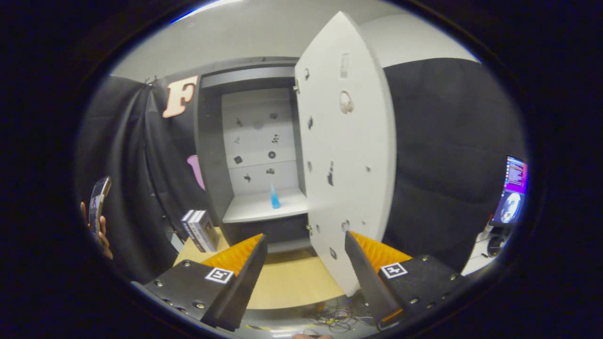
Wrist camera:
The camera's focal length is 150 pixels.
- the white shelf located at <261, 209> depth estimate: 22.9 in
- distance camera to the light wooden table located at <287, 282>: 19.8 in
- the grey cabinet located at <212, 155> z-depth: 19.9 in
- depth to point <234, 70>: 15.3 in
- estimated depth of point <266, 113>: 27.5 in
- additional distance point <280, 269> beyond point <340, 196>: 10.8 in
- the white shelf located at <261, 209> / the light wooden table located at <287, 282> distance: 15.3 in
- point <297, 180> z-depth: 31.9 in
